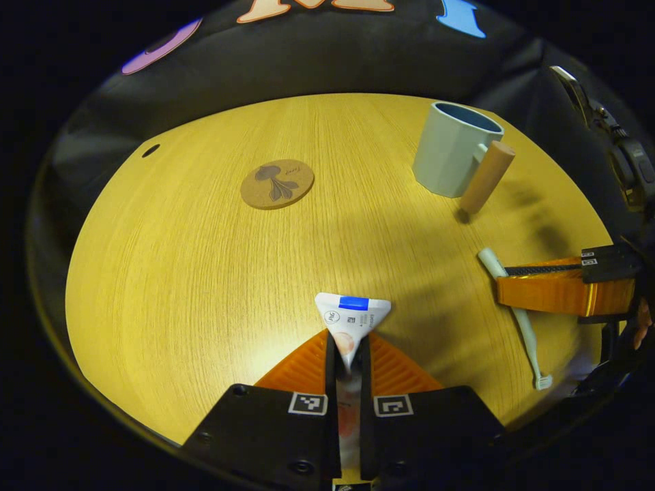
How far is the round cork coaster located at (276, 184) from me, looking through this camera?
I'd estimate 9.0 in.
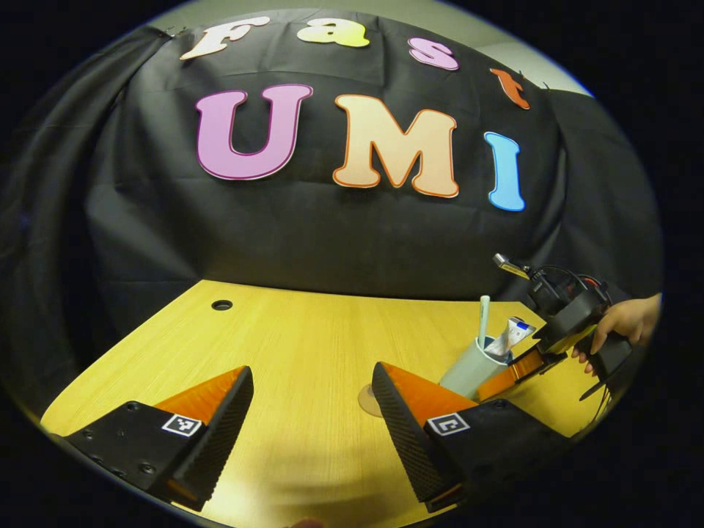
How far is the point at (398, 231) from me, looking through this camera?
I'd estimate 24.0 in.
